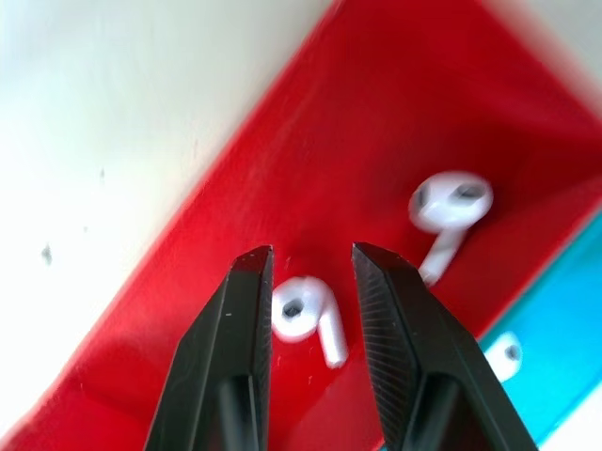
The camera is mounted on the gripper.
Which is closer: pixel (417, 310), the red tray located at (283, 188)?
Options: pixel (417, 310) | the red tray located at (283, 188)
pixel (417, 310)
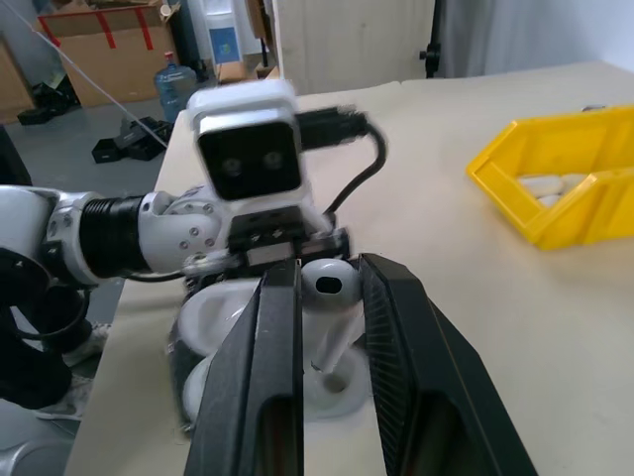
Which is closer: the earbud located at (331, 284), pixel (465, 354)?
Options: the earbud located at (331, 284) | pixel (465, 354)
pixel (465, 354)
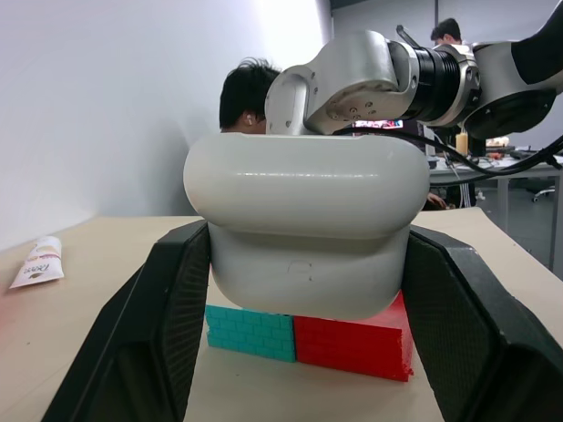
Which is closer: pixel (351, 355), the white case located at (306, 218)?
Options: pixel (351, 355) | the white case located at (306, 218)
the white case located at (306, 218)
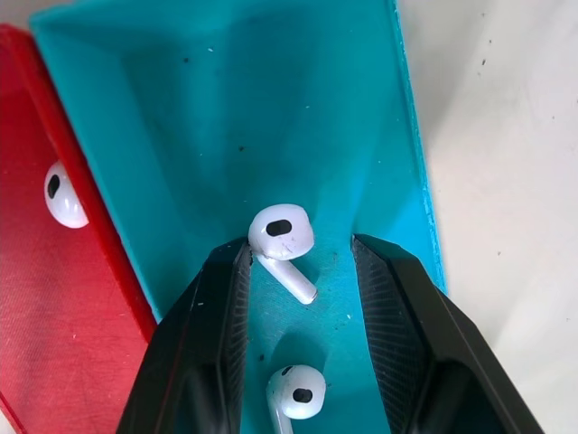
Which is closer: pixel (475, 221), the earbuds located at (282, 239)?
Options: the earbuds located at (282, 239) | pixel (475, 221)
the earbuds located at (282, 239)
